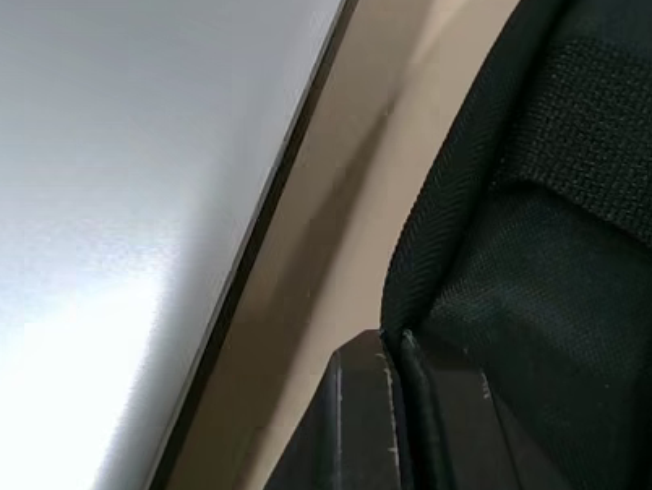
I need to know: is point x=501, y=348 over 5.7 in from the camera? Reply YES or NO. NO
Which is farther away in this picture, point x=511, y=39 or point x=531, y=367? I think point x=511, y=39.
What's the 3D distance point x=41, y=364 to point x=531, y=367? roughly 2.9 in
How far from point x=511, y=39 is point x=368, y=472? approx 3.6 in
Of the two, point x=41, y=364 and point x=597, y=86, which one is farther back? Point x=597, y=86 is more distant.
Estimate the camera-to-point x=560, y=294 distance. 4.1 in, roughly.
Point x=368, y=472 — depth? Around 2.5 in.
